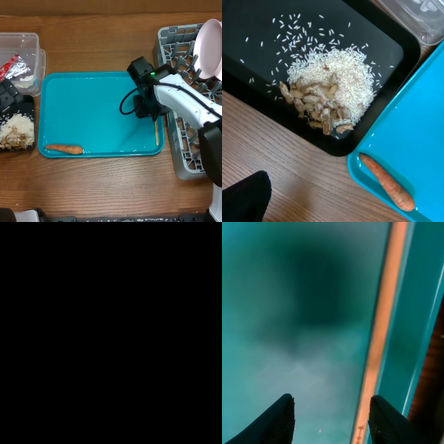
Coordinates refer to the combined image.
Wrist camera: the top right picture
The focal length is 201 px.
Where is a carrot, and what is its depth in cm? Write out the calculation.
Pixel: (386, 181)
Endpoints: (359, 156), (412, 209)
Size in pixels = √((412 − 359)² + (209 − 156)²) = 75 px
Actual size ≈ 11.9 cm
Distance = focal length × actual size ÷ size in pixels = 201 × 11.9 ÷ 75 = 31.9 cm
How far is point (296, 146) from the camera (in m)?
0.306
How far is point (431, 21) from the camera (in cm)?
26.8
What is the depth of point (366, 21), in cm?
27.0
